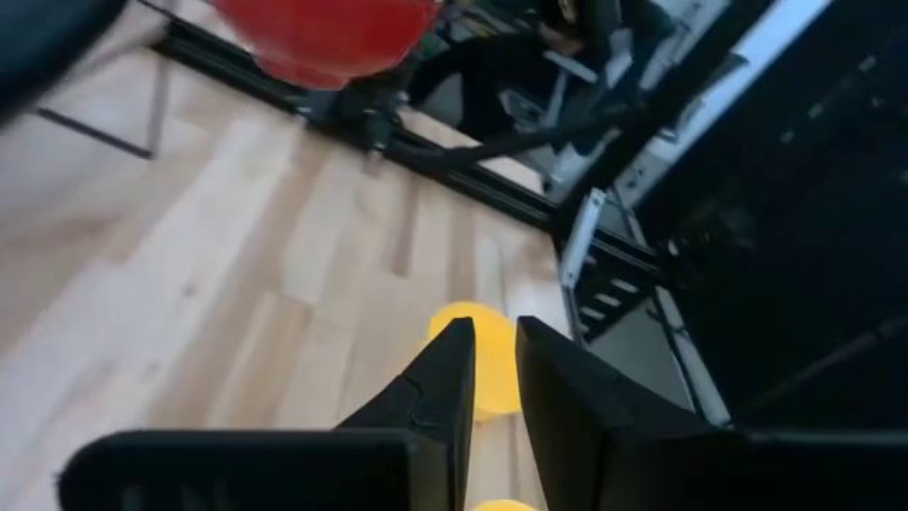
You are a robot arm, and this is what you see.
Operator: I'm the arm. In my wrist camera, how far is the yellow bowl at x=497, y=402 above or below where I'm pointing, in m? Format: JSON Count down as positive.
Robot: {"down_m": 0.223}
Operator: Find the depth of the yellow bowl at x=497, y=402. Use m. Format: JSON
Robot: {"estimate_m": 0.441}
